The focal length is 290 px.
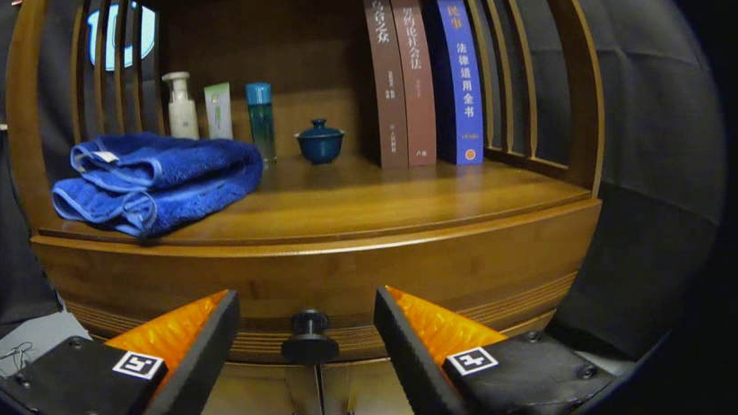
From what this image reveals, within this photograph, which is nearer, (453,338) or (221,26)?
(453,338)

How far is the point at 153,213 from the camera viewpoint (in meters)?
0.154

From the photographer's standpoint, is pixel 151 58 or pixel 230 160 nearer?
pixel 230 160

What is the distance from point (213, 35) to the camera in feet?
1.258

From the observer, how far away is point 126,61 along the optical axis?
0.881 ft

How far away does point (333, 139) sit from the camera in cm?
38.7

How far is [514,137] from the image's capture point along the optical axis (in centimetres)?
34.9

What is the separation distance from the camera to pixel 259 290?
0.178 metres

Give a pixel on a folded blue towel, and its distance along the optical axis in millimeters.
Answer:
[154,181], 175 millimeters

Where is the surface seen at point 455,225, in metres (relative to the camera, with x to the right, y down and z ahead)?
(0.060, 0.015, 0.198)

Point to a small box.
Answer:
[219,111]

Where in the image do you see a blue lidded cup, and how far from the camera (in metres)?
[319,142], 0.383 metres

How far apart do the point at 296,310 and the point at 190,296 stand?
0.077m

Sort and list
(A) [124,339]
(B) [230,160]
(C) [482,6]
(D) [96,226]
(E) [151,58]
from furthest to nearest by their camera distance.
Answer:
(E) [151,58], (C) [482,6], (B) [230,160], (D) [96,226], (A) [124,339]

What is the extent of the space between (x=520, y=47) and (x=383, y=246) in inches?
11.93

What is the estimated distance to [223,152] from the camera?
0.806 feet

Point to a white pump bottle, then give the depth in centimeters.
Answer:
[182,106], 34.8 centimeters

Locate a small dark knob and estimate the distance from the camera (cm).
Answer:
(309, 338), 16.0 cm

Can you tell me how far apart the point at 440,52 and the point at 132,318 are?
47.2 cm

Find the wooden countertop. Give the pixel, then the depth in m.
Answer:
[388,198], 0.254 m

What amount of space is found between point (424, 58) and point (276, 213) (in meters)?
0.278

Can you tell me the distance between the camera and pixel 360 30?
42.9 cm

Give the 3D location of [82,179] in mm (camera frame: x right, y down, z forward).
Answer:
(-267, -21, 177)
